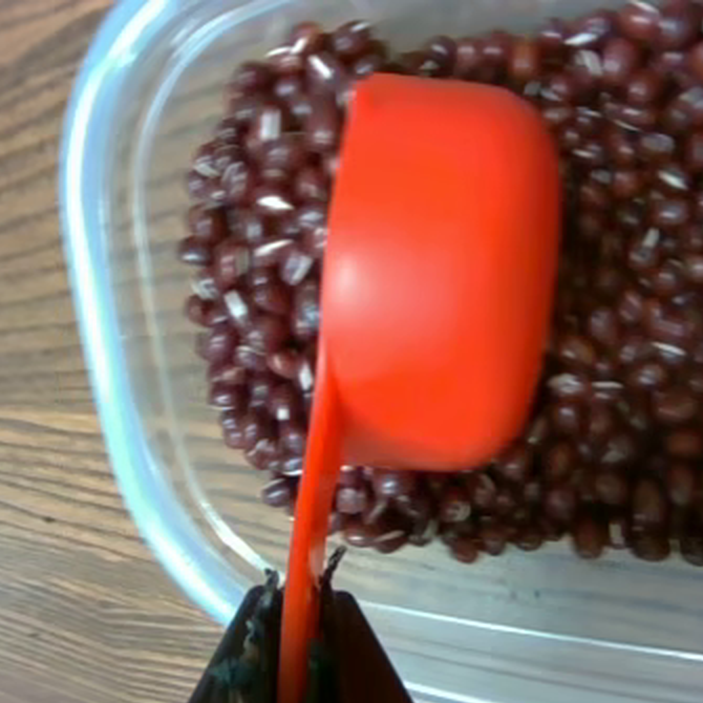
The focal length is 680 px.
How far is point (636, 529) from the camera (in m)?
0.113
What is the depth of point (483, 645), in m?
0.182
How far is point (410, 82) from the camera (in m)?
0.097
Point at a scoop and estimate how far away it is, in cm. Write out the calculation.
Location: (445, 192)
Opposite edges: (316, 394), (522, 419)
Size in pixels = √((522 − 316)² + (419 − 394)²) = 208 px
Physical size ≈ 2.9 cm
Distance from the camera = focal length × physical size / size in pixels = 680 × 2.9 / 208 = 9.5 cm
